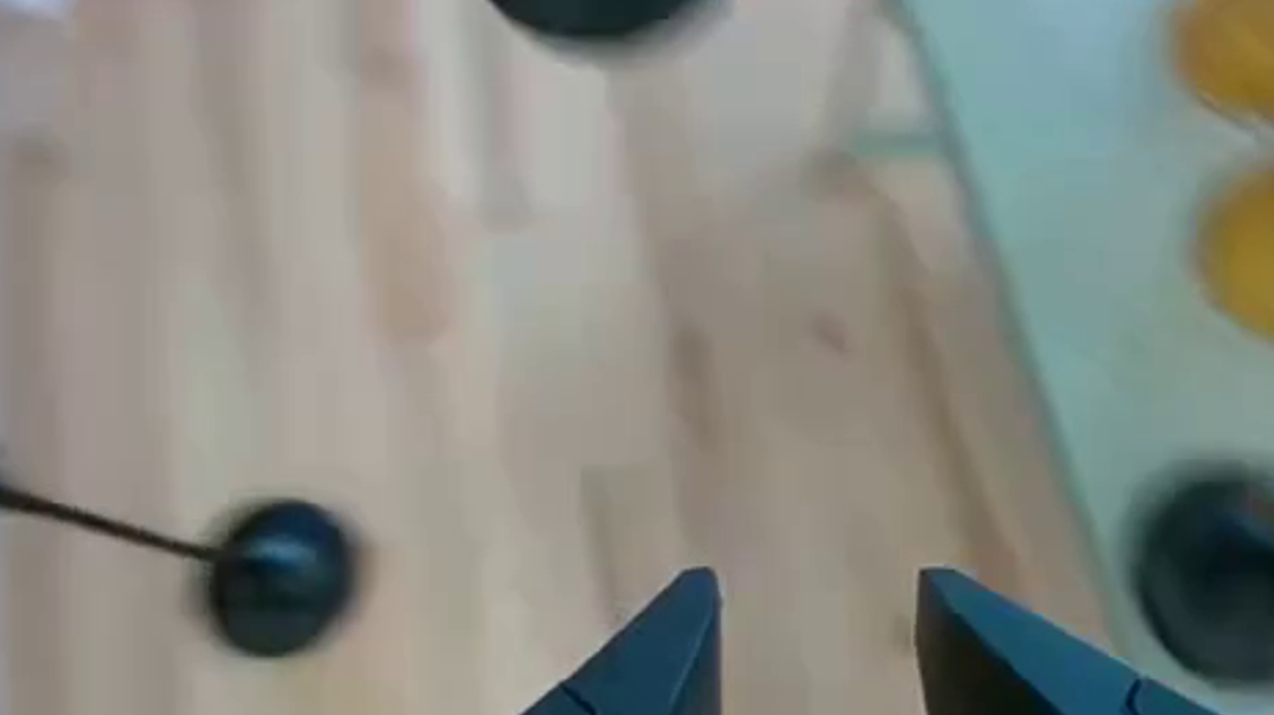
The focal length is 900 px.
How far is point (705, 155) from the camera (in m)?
0.457
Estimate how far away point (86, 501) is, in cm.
40.2
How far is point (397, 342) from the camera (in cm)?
42.7
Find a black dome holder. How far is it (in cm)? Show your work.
Position in the image: (1245, 570)
Opposite edges: (1243, 466), (1243, 683)
Size in the image = 683 - 466 = 217 px
Real size ≈ 6.5 cm
Distance from the camera = focal length · real size / size in the image = 900 · 6.5 / 217 = 27.0 cm
